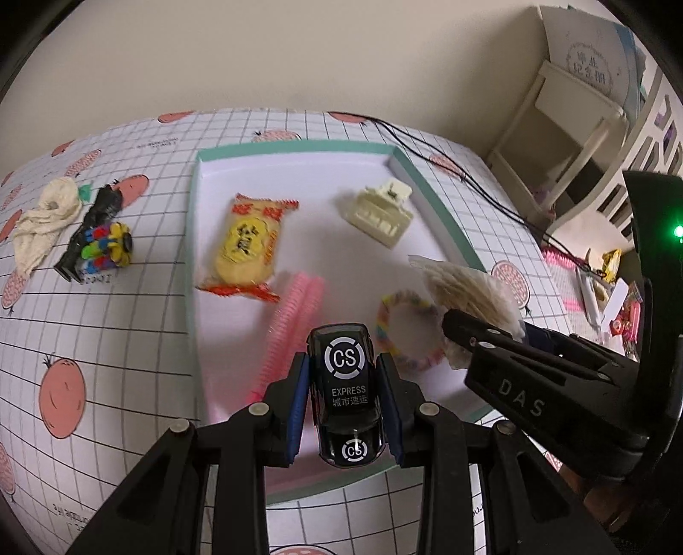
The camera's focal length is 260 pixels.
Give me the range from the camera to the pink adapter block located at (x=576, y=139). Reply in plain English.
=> I don't see a pink adapter block.
Looking at this photo, what's the depth of the spot at (x=513, y=200)? Reply in plain English.
=> The spot at (x=513, y=200) is at a depth of 38.9 cm.
How far off is the green-rimmed tray located at (x=299, y=149) from the spot at (x=197, y=434)? Reply in plain English.
=> The distance from the spot at (x=197, y=434) to the green-rimmed tray located at (x=299, y=149) is 27.3 cm.
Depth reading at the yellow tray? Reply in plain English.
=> I don't see any yellow tray in this image.
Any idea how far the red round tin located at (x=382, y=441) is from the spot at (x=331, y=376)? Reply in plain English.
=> I can't spot any red round tin.
Point to a black toy car.
=> (x=347, y=397)
